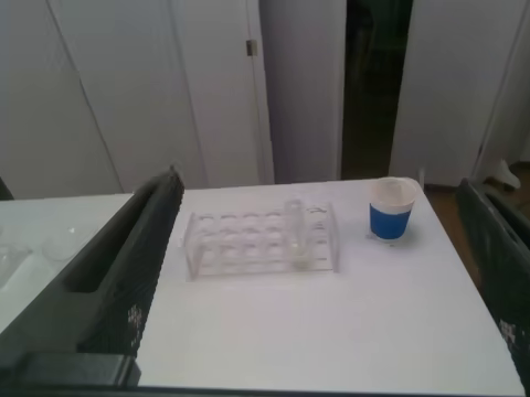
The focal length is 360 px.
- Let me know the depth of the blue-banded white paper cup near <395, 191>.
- 0.575 meters
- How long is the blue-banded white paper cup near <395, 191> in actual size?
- 0.104 meters
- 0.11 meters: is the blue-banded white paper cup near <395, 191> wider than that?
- No
